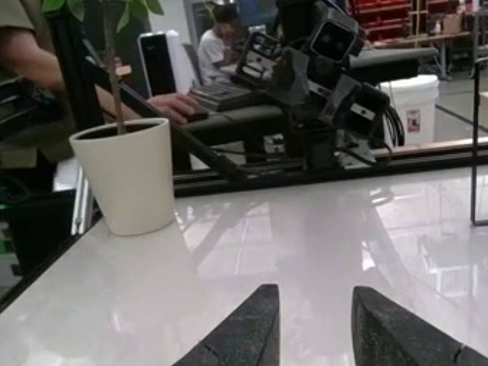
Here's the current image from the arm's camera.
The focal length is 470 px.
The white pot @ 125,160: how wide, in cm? Around 11.3 cm.
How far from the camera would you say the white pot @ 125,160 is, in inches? Around 24.2 in.
